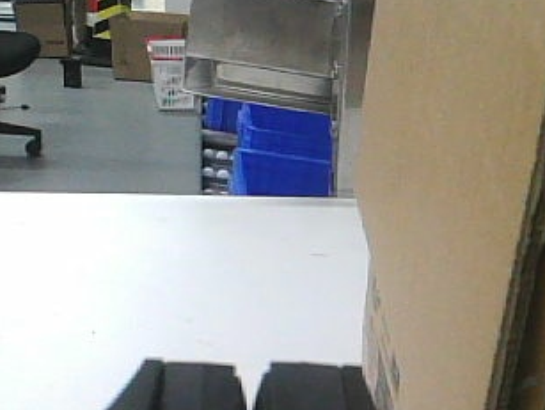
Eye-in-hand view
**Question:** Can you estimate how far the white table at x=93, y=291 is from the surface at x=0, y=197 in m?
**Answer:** 0.218 meters

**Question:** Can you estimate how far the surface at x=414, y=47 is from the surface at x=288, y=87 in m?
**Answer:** 0.551 meters

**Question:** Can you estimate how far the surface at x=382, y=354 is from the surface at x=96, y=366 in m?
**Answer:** 0.261 meters

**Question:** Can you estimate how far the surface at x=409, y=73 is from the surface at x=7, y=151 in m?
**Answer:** 3.138 meters

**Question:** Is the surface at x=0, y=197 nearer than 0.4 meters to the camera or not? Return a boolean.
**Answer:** false

